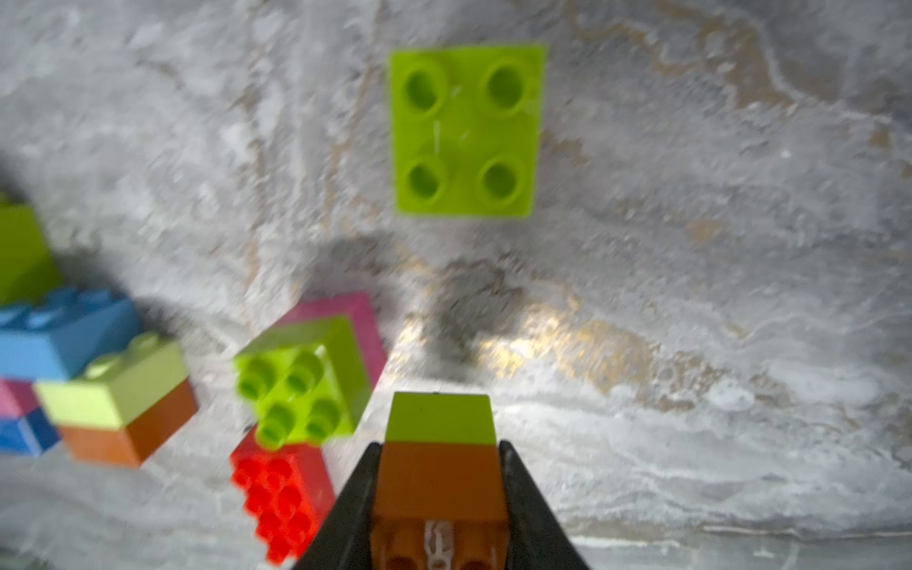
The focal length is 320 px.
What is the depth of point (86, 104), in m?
0.114
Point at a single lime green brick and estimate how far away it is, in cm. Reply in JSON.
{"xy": [465, 130], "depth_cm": 6.5}
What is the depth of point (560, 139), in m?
0.100
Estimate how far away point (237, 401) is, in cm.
15.3
